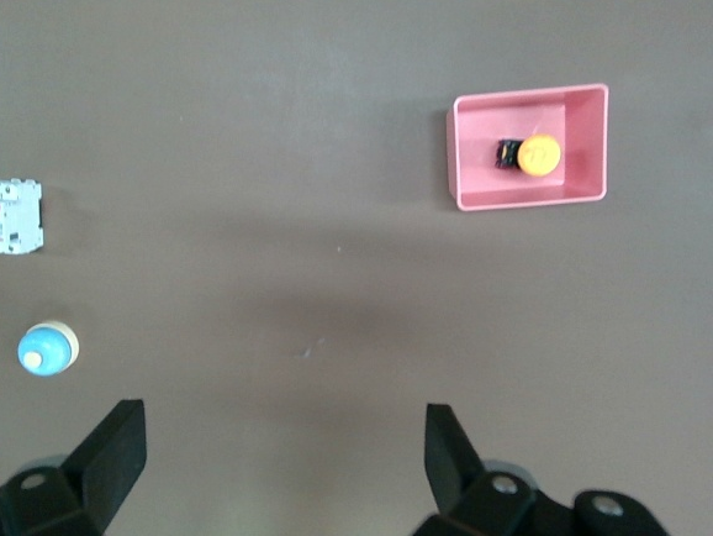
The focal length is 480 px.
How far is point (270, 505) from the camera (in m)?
0.612
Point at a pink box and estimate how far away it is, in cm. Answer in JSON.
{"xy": [571, 115], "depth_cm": 49.8}
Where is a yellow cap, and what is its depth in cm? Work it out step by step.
Location: (538, 152)
Edges: (518, 155), (560, 155)
Size in the image = 560 − 518 = 42 px
Real size ≈ 3.9 cm
Depth = focal length × real size / size in the image = 480 × 3.9 / 42 = 44.6 cm
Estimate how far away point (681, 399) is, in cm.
56.6
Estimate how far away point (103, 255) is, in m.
0.562
